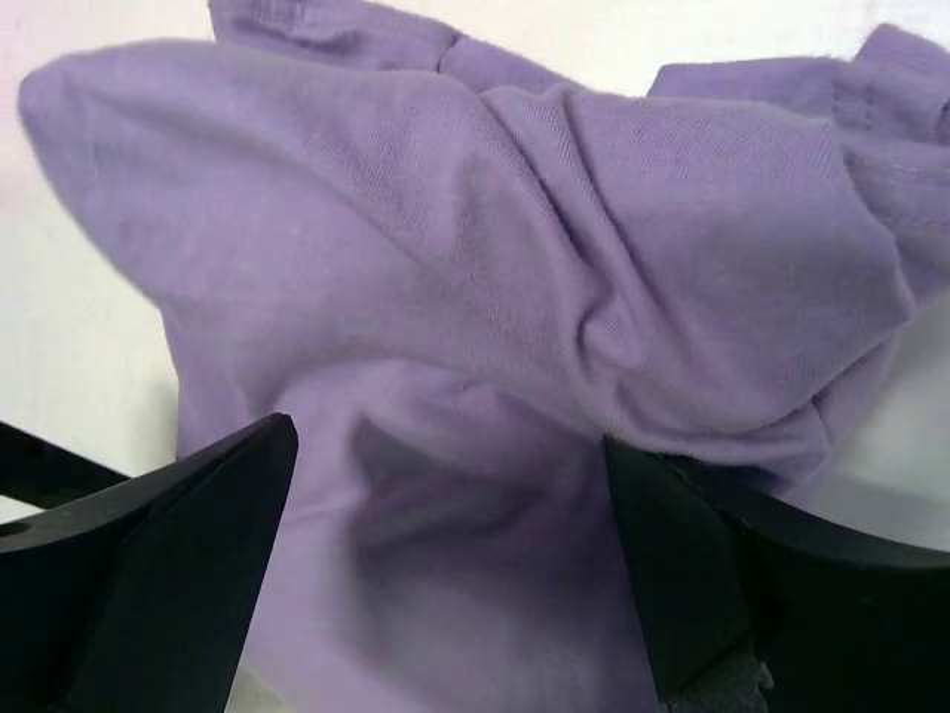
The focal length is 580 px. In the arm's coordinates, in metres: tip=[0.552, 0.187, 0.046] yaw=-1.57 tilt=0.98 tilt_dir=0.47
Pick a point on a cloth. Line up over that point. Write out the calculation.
Cloth: pixel (413, 244)
Going straight down, the gripper lands at: (452, 429)
Offset right in the image ≈ 0.006 m (measured in the arm's xy plane; from this camera angle, the point appears left of the landing spot)
Offset up in the image ≈ 0.043 m
Image right, in the arm's axes = (cos(yaw), sin(yaw)) = (cos(-1.57), sin(-1.57)) = (0.001, -1.000)
Image up, in the arm's axes = (-sin(yaw), cos(yaw)) = (1.000, 0.001)
Move = offset right · image right + offset up · image up = 0.006 · (0.001, -1.000) + 0.043 · (1.000, 0.001) = (0.043, -0.006) m
Target = tip + move = (0.552, 0.187) + (0.043, -0.006) = (0.595, 0.181) m
Distance to move = √(0.043² + (-0.006)²) = 0.043 m
Already lined up (within 0.02 m)? 0.043 ≥ 0.02, so no
